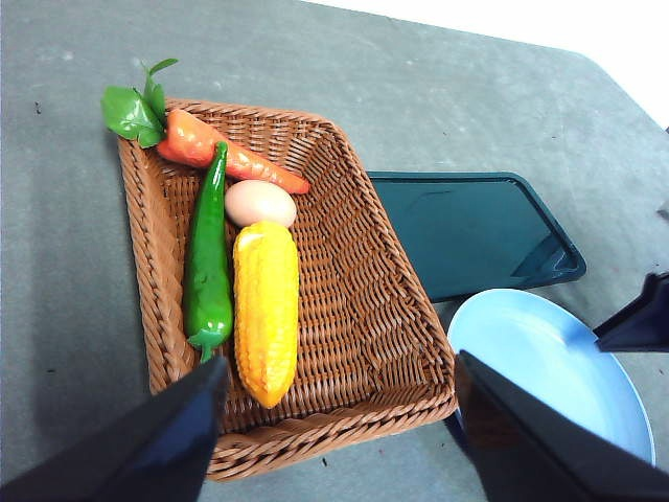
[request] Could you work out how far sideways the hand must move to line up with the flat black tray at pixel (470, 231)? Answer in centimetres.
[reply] Around 14.4 centimetres to the right.
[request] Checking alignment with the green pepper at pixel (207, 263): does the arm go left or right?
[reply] My answer: left.
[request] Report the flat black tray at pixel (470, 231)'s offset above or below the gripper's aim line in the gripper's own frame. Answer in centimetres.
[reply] You'd move 9.6 centimetres down.
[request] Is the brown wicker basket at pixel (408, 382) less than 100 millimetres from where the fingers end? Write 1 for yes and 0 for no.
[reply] 0
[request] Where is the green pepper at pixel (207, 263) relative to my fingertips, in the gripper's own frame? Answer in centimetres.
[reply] It's 9.8 centimetres to the left, 5.6 centimetres down and 21.2 centimetres forward in the gripper's frame.
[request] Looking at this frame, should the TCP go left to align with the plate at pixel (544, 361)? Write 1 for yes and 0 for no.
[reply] 0
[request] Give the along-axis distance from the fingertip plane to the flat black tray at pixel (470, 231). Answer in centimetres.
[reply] Close to 40.6 centimetres.
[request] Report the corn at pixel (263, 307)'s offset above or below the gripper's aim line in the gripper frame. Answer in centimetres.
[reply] The TCP, moving up or down in the tool frame to center on the corn at pixel (263, 307), needs to go 7.6 centimetres down.
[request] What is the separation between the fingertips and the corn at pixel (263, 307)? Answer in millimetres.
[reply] Close to 202 millimetres.
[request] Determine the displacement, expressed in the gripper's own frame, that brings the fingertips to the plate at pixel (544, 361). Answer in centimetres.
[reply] Measured from the fingertips in the gripper's own frame, the plate at pixel (544, 361) lies 19.2 centimetres to the right, 18.7 centimetres down and 28.5 centimetres forward.
